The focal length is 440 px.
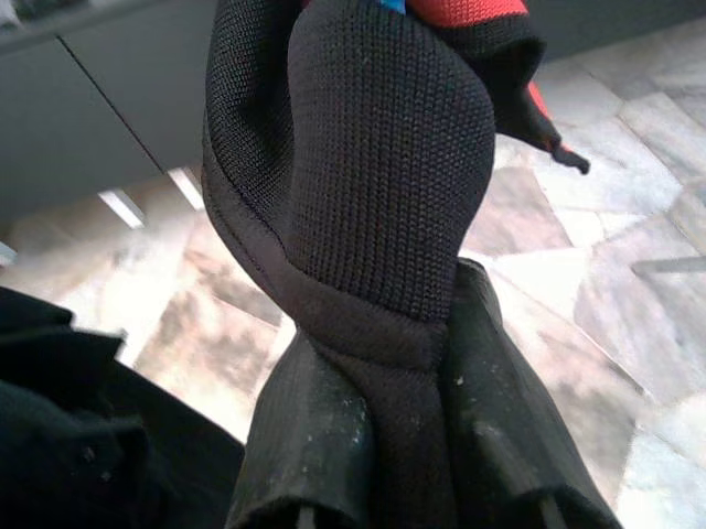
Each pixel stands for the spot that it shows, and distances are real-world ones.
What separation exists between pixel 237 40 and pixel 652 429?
0.836 metres

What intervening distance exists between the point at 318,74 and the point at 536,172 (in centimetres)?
105.8

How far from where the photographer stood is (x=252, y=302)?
971 mm

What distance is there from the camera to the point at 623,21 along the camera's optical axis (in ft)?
2.762

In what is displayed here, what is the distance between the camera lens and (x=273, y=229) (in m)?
0.079

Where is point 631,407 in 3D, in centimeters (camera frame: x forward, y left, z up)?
(71.1, -45.5, -22.8)

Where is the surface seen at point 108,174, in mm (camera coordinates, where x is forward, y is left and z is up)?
(918, 509, 194)

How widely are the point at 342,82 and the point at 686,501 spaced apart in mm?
832

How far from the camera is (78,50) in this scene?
733 millimetres

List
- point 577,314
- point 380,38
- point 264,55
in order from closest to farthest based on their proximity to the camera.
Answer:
point 380,38 → point 264,55 → point 577,314

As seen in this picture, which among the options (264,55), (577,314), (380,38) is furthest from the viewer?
(577,314)

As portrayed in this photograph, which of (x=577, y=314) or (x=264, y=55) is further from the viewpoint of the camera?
(x=577, y=314)

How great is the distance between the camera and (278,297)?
0.070 m

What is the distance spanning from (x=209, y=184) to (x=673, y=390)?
0.860 metres

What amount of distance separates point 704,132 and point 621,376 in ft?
2.051

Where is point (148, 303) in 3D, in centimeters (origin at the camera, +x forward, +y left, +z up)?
(101.2, 46.8, -8.4)

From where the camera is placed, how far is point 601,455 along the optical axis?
2.238 ft

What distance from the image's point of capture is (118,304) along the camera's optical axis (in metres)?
1.030

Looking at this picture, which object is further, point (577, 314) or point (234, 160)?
point (577, 314)

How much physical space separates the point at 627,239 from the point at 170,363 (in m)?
0.958

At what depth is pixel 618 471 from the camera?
2.189 ft

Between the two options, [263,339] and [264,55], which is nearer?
[264,55]

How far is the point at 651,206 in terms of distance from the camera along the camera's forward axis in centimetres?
90.1
